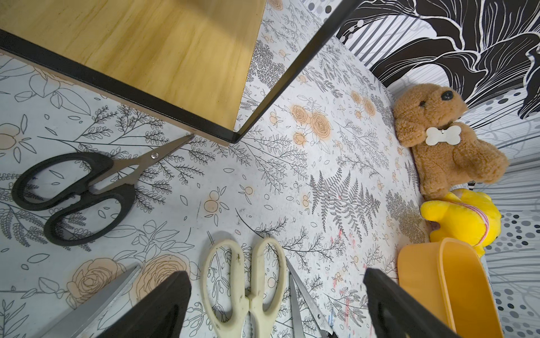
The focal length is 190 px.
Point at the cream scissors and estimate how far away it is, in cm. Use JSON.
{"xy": [231, 328], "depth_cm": 15.2}
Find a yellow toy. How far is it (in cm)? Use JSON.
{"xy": [467, 215], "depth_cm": 33.8}
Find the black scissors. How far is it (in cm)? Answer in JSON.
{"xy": [119, 190], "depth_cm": 14.2}
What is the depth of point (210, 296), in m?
0.160
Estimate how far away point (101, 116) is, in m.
0.153
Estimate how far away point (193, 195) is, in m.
0.174
